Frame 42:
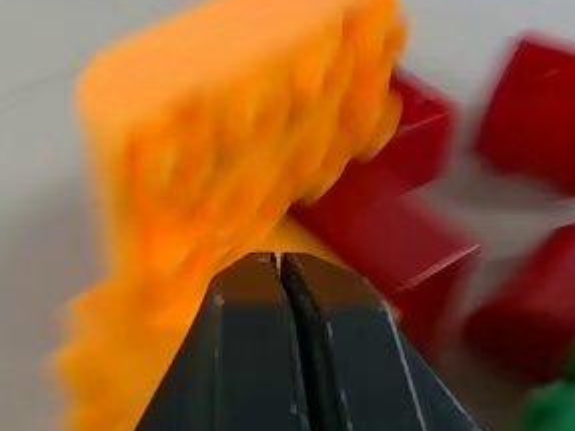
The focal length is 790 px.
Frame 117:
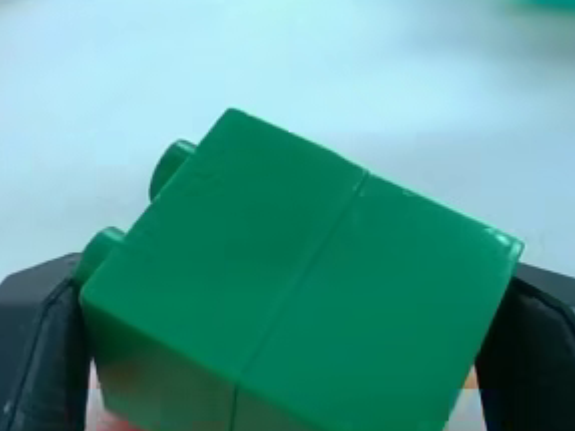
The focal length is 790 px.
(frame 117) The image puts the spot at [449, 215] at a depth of 9.5 cm.
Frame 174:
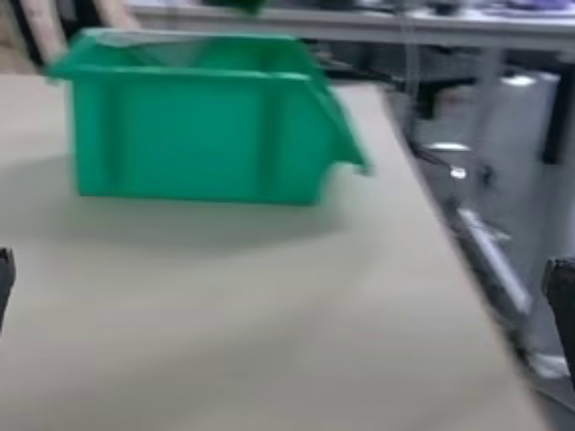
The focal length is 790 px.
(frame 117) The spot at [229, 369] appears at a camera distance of 8.3 cm.
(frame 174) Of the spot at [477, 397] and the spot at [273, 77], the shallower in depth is the spot at [477, 397].
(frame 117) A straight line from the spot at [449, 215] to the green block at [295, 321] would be 2.3 cm long.
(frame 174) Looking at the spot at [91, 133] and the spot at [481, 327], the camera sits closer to the spot at [481, 327].
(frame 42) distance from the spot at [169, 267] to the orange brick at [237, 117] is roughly 2.4 cm
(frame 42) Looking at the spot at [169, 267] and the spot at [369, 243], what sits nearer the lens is the spot at [169, 267].
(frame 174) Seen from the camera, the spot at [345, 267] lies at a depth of 40.5 cm.
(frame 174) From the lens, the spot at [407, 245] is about 43.5 cm away.
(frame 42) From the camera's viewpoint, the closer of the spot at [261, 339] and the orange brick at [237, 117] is the spot at [261, 339].
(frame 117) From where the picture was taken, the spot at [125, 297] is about 8.8 cm away.
